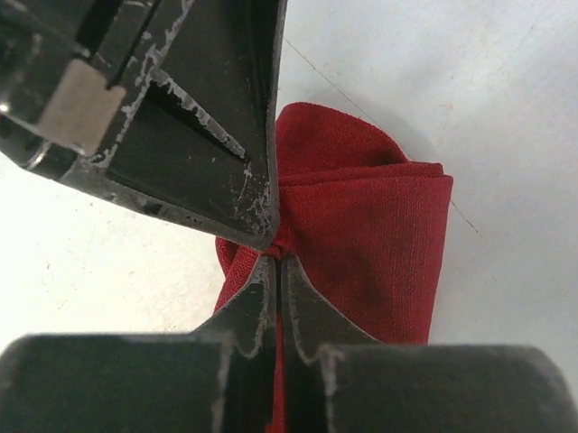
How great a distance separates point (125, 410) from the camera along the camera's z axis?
3.0cm

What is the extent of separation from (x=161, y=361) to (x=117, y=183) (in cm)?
5.2

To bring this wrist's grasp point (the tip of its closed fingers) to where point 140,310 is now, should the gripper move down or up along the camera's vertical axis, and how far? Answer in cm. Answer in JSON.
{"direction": "down", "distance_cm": 2.7}

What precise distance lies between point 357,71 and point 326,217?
7.9cm

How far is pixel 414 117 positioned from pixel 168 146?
0.124 m

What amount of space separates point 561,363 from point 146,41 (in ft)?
0.618

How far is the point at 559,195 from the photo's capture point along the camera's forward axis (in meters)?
0.166

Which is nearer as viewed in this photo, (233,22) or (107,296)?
(233,22)

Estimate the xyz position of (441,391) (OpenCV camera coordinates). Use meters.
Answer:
(0.012, 0.014, 0.031)

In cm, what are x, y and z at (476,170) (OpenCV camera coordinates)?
(8.2, -2.0, 17.1)

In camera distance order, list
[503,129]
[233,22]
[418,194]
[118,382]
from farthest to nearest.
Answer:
[503,129]
[418,194]
[233,22]
[118,382]

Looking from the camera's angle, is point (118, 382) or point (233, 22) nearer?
point (118, 382)

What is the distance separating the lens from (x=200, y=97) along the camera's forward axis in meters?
0.090

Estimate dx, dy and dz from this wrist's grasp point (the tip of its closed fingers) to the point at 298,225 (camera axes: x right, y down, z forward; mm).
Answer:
(7, -13, -5)

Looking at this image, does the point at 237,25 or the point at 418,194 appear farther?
the point at 418,194

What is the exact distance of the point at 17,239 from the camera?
0.617ft

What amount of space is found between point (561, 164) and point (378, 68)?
8.9 cm

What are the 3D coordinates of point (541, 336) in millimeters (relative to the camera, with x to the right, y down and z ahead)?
(105, 50, 161)

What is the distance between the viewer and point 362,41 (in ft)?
0.594

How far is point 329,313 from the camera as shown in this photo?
8.9 centimetres

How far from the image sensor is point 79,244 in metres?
0.185

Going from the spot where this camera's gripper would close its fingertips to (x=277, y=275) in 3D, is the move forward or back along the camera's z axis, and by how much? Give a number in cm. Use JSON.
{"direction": "back", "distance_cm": 3.1}

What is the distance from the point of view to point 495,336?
0.163 m

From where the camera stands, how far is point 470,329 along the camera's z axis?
0.164m

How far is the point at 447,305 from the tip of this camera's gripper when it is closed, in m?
0.076

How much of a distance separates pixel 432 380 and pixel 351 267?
113 millimetres

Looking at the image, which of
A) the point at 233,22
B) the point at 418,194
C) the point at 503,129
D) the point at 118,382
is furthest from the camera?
the point at 503,129
